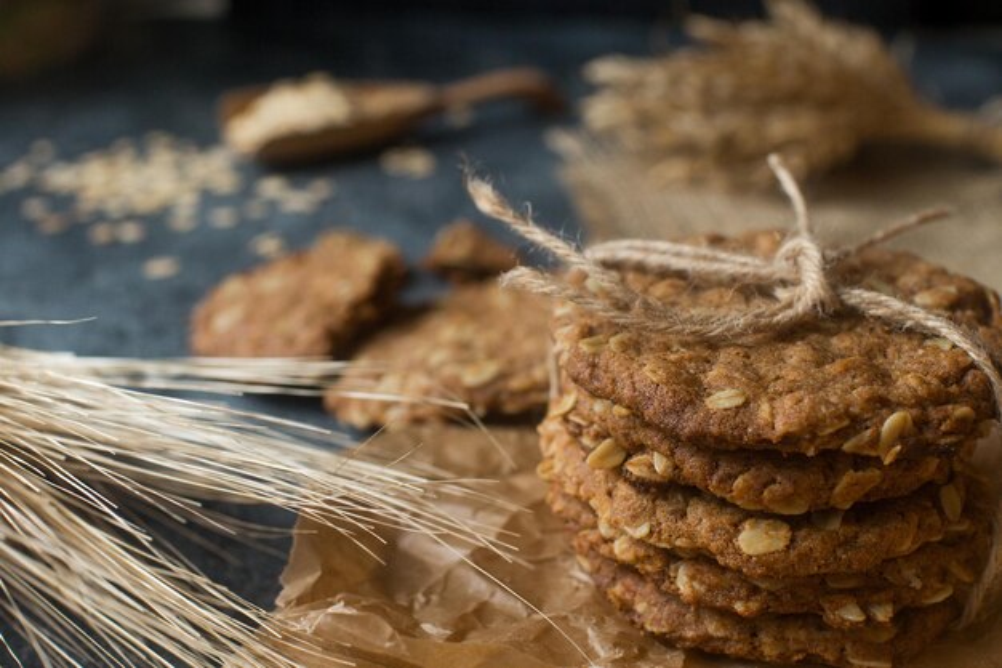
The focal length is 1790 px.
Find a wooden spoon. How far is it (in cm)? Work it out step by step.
Position in the image: (389, 112)
Endpoints: (223, 125), (553, 84)
Apparent size = √((553 − 223)² + (125 − 84)²) = 333 px
Physical size ≈ 11.0 cm
Distance = focal length × physical size ÷ apparent size = 1790 × 11.0 ÷ 333 = 59.1 cm
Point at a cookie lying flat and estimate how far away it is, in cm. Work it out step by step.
Position in the image: (788, 593)
Endpoints: (577, 548), (964, 590)
Apparent size = √((964 − 577)² + (590 − 548)²) = 389 px
Physical size ≈ 7.4 cm
Distance = focal length × physical size ÷ apparent size = 1790 × 7.4 ÷ 389 = 34.1 cm
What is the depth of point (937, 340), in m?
0.34
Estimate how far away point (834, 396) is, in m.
0.33
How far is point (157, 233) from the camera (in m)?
0.54
